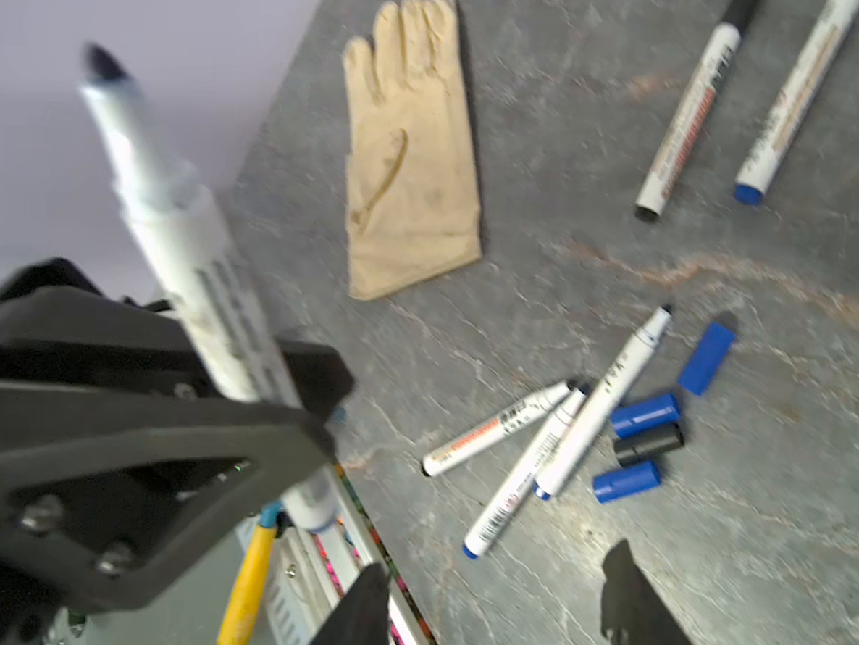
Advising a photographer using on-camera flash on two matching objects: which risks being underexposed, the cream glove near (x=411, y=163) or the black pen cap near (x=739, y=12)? The cream glove
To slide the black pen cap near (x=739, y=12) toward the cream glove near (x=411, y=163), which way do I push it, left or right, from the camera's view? Left
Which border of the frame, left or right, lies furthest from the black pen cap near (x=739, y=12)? Left
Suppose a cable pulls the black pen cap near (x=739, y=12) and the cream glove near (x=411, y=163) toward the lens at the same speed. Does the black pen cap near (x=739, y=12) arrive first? Yes
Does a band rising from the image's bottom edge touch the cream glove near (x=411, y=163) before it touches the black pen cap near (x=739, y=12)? Yes
